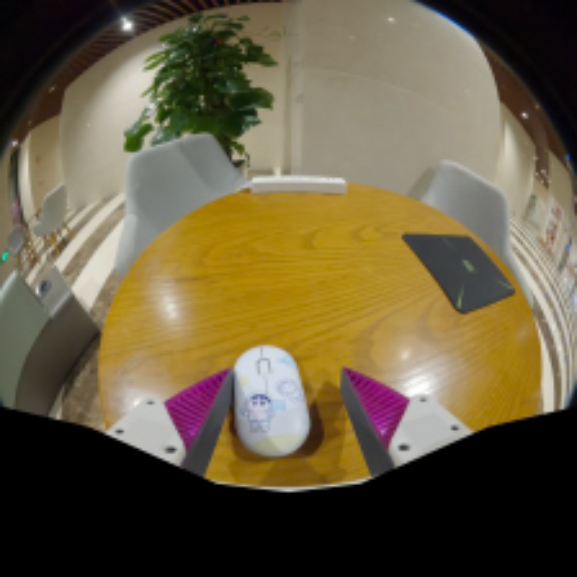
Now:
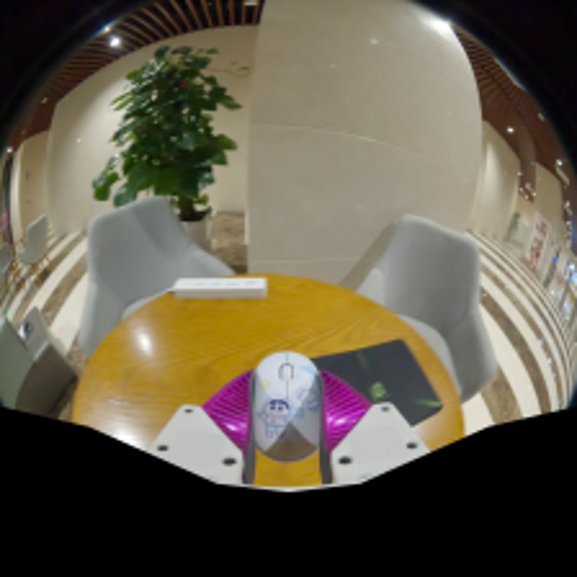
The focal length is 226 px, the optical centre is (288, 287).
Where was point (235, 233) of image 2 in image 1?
hidden
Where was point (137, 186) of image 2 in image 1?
[179, 127]
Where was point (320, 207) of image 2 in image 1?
[370, 143]
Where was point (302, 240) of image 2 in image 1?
[353, 173]
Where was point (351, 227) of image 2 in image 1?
[397, 166]
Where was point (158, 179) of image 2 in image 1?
[199, 122]
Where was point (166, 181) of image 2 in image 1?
[207, 125]
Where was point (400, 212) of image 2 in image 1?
[438, 159]
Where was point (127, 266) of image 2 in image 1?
[170, 198]
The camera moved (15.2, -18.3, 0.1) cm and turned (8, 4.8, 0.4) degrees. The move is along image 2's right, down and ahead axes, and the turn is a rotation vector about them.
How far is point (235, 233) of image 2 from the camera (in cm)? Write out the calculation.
Match in image 1: hidden, so can't triangulate
Depth ~ 282.8 cm
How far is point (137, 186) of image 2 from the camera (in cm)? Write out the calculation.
Match in image 1: (179, 127)
Lens distortion: too large to triangulate
Depth ~ 91.1 cm
